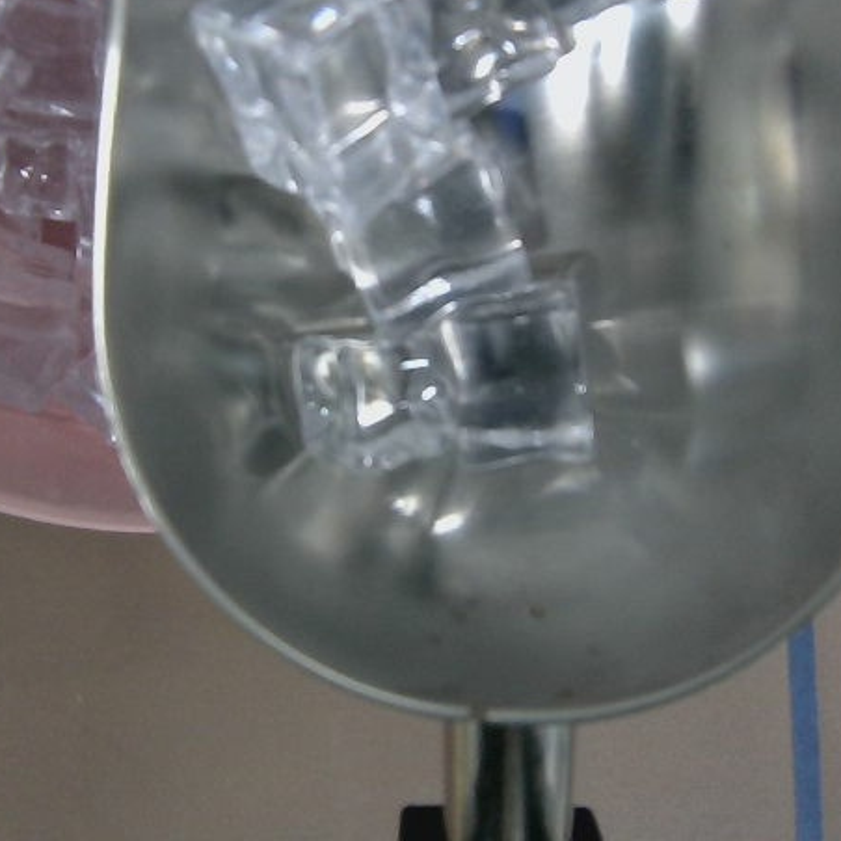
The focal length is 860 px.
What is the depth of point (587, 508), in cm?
11.1
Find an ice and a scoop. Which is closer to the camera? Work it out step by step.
Ice: pixel (15, 339), depth ≈ 18.8 cm
Scoop: pixel (743, 144), depth ≈ 12.2 cm
Depths: 12.2 < 18.8
Answer: scoop
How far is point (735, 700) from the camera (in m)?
0.29
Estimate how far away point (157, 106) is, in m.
0.12
